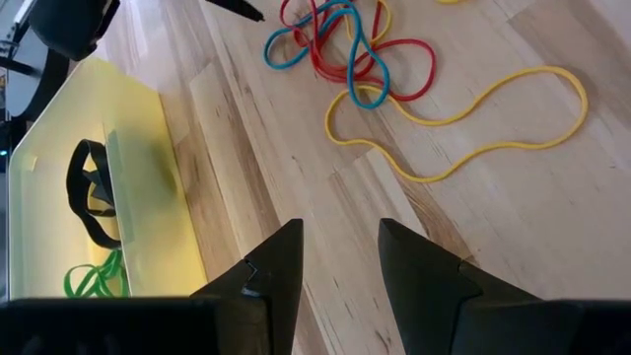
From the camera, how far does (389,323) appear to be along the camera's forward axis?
0.165 m

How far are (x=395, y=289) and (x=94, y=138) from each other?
0.384m

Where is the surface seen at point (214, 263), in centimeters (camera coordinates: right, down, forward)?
(-7.8, 6.3, 24.1)

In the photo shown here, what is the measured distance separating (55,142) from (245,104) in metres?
0.246

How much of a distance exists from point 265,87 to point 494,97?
158mm

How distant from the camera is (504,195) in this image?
5.81 inches

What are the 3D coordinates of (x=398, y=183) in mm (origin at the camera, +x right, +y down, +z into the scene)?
(44, 2, 176)

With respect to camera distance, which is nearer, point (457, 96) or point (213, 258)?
point (457, 96)

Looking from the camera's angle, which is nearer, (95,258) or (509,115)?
(509,115)

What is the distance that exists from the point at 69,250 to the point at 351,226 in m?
0.335

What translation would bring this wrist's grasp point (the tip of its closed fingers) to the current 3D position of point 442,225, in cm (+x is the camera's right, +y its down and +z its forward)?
(5.2, 0.3, 5.0)

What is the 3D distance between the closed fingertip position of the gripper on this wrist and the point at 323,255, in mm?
87

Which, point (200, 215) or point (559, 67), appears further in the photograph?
point (200, 215)

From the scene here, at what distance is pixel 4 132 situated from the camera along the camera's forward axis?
494 millimetres

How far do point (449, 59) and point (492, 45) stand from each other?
0.021 m

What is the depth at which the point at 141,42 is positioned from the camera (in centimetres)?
36.3

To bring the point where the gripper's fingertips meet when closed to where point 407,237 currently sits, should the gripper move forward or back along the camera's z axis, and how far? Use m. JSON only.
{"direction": "back", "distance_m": 0.020}

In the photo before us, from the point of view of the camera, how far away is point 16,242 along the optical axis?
345mm

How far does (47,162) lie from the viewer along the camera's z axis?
357 millimetres

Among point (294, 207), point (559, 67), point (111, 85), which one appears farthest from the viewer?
point (111, 85)

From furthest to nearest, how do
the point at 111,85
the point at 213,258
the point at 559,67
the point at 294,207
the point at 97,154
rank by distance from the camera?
the point at 97,154, the point at 111,85, the point at 213,258, the point at 294,207, the point at 559,67

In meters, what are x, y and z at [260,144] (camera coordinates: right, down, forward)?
(-0.042, -0.027, 0.236)

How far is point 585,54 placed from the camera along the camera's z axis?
14.1 cm

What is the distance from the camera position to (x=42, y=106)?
459mm

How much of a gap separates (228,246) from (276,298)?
0.598 feet

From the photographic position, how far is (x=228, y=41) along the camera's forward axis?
280mm

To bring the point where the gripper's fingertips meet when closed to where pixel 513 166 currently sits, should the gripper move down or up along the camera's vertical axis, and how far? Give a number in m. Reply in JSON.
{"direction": "up", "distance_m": 0.026}
